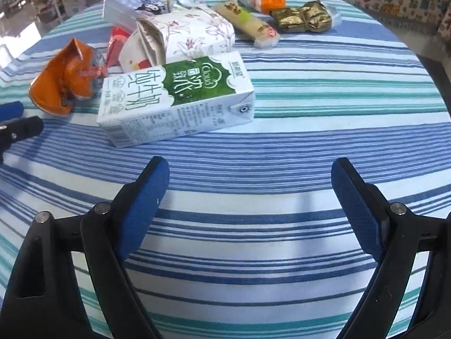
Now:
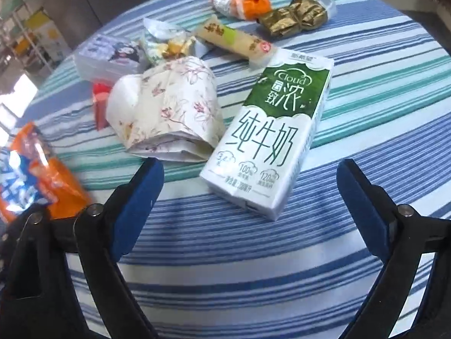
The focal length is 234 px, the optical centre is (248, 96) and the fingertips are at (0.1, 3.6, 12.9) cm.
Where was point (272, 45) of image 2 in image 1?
[277, 33]
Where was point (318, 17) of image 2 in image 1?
[323, 23]
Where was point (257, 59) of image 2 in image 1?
[262, 40]
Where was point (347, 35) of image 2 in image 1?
[345, 44]
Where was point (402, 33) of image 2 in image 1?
[395, 55]
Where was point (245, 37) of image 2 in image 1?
[256, 20]
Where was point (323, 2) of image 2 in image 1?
[330, 11]
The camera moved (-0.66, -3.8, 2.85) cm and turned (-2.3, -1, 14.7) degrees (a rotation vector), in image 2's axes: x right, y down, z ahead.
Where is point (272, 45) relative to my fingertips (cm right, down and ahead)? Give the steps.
Match in image 1: (277, 33)
Lens distortion: small
With the camera's turn undone = (277, 33) rotated by (2.3, 1, -14.7) degrees = (263, 17)
Parallax in y = 17 − 45 = -28 px
Pixels from centre = 17 − 96 = -79 px
Depth = (focal length × move down − pixels from centre × move ahead) ÷ parallax = (234 × (-3.8) − (-79) × 2.85) ÷ (-28) = (-889.2 − (-225.15)) ÷ (-28) = -664.05 ÷ (-28) = 23.7 cm
Right of the camera = (x − centre x) × depth ÷ focal length = (272 − 248) × 23.7 ÷ 234 = 2.4 cm
Down from the camera = (y − centre y) × depth ÷ focal length = (45 − 96) × 23.7 ÷ 234 = -5.2 cm
From the fingertips = (right, down, depth) − fingertips = (2.4, -5.2, 23.7) − (0.1, 3.6, 12.9) = (2.3, -8.8, 10.8) cm
Between the fingers? no
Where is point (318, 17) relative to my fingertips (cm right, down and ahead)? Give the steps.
Match in image 1: (323, 23)
Lens distortion: too large to triangulate
Depth ≈ 24.3 cm
Right of the camera ≈ 7.9 cm
Down from the camera ≈ -8.8 cm
From the fingertips = (right, down, depth) − fingertips = (7.9, -8.8, 24.3) − (0.1, 3.6, 12.9) = (7.8, -12.4, 11.4) cm
Between the fingers? no
